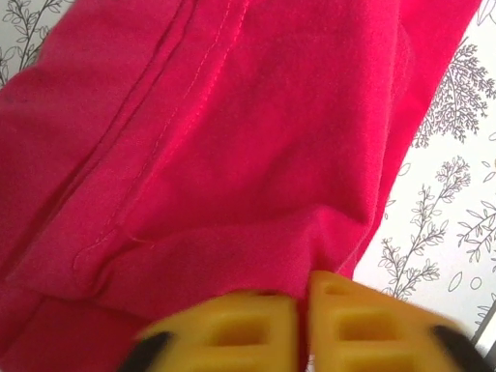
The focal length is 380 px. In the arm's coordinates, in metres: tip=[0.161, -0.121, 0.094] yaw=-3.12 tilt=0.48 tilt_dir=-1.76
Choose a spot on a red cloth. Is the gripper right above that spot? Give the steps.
Red cloth: at (200, 142)
Going straight down, the gripper lands at: (281, 226)
Offset right in the picture ≈ -0.034 m
Offset up in the picture ≈ 0.039 m
Picture right, in the arm's axes = (cos(yaw), sin(yaw)) = (cos(-3.12), sin(-3.12)) = (-1.000, -0.022)
Picture up, in the arm's axes = (-sin(yaw), cos(yaw)) = (0.022, -1.000)
Move = offset right × picture right + offset up × picture up = -0.034 × (-1.000, -0.022) + 0.039 × (0.022, -1.000) = (0.035, -0.038) m
Goal = tip + move = (0.161, -0.121) + (0.035, -0.038) = (0.196, -0.159) m
Length of the move = √(0.035² + (-0.038)²) = 0.052 m
Lined up (within 0.02 m)? 0.052 ≥ 0.02, so no
